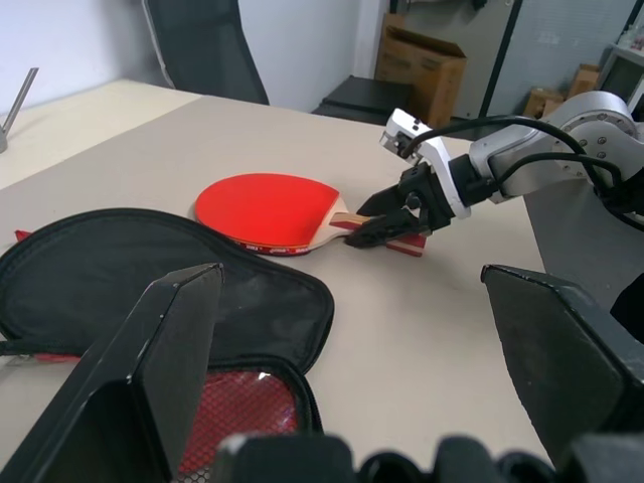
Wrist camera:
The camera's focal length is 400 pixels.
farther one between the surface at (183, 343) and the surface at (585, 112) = surface at (585, 112)
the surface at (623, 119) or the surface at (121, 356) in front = surface at (121, 356)
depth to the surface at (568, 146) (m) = 0.31
